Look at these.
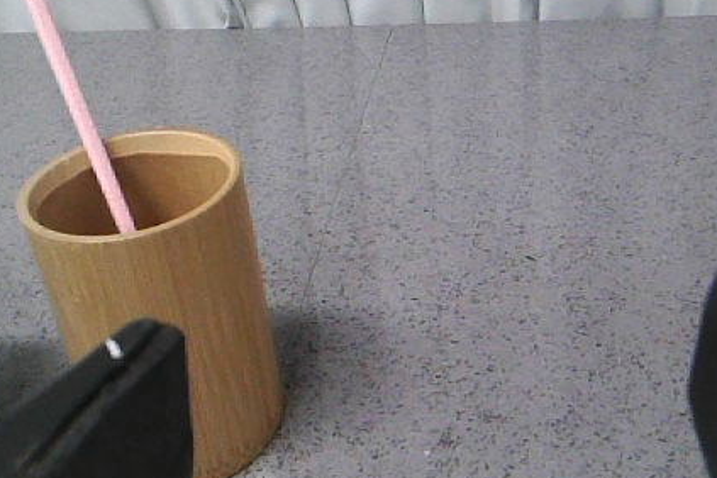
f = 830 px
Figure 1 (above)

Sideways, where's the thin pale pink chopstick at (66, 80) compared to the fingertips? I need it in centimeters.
It comes to 14.8 cm left.
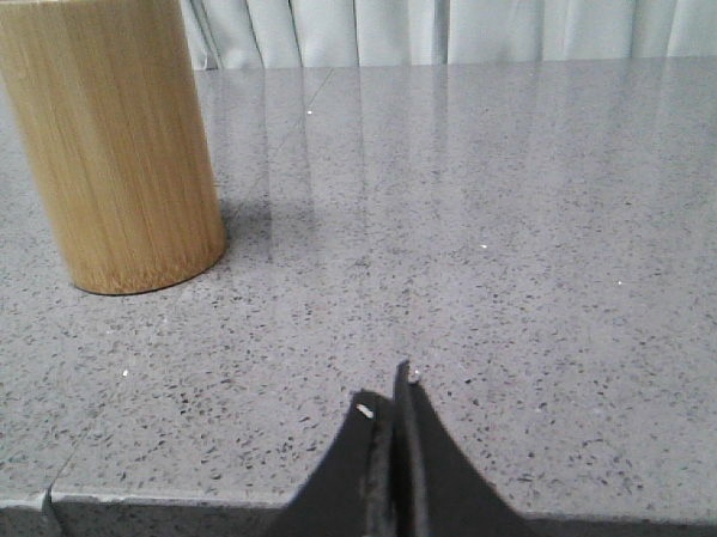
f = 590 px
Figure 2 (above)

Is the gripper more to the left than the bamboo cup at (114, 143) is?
no
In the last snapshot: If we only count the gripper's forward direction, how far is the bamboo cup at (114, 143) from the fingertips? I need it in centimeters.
The bamboo cup at (114, 143): 15.4 cm.
